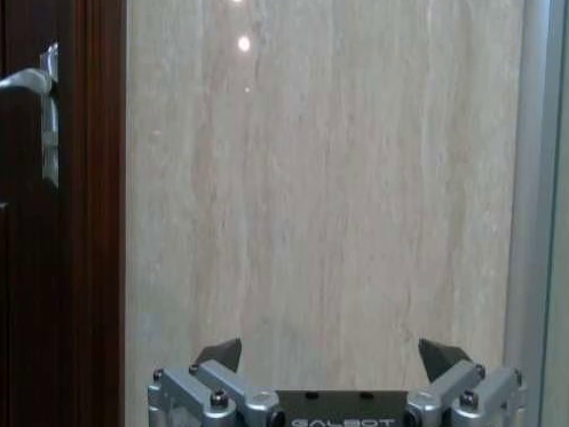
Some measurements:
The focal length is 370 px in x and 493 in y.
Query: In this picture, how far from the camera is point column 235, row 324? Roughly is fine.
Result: 19in.
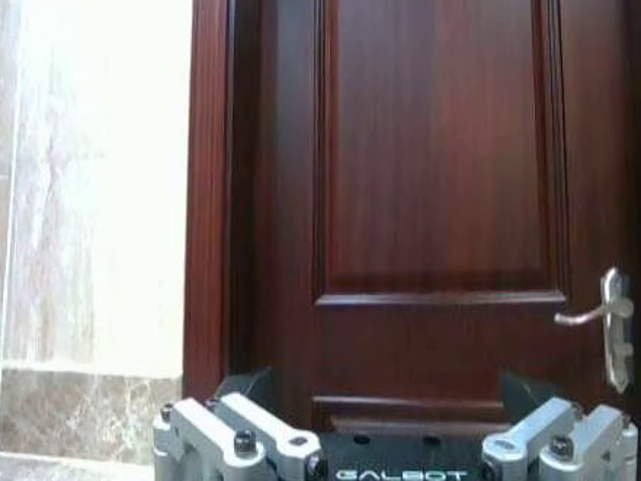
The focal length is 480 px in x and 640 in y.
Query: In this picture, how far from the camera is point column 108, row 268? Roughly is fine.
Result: 36in.
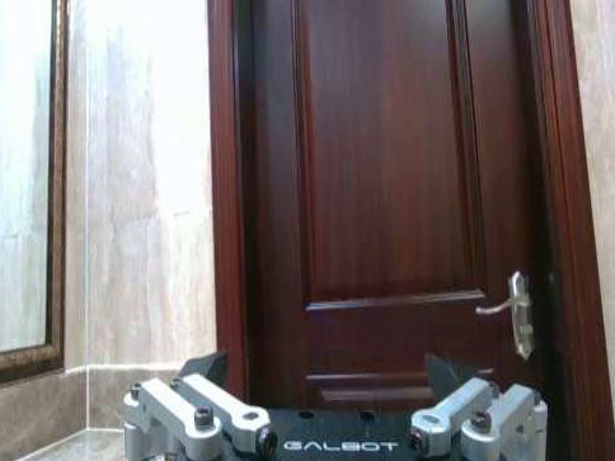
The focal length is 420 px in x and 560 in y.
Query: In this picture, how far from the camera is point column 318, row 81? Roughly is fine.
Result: 44in.
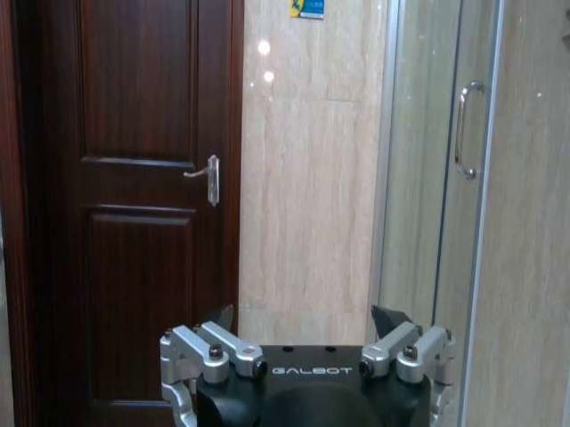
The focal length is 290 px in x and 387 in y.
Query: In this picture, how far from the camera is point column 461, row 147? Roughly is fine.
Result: 26in.
